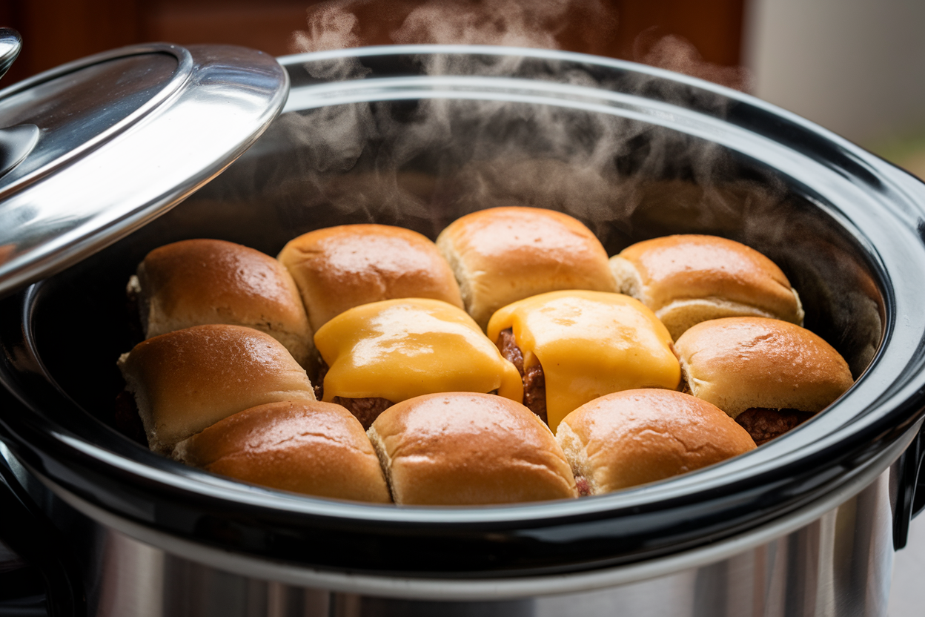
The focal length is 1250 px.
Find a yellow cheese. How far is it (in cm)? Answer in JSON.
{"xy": [410, 354], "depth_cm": 41.8}
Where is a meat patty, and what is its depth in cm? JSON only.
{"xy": [526, 374], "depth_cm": 43.1}
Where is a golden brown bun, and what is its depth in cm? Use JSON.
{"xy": [291, 451], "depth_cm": 36.5}
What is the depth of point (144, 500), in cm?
31.4
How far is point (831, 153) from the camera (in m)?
0.468
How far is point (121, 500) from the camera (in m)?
0.316
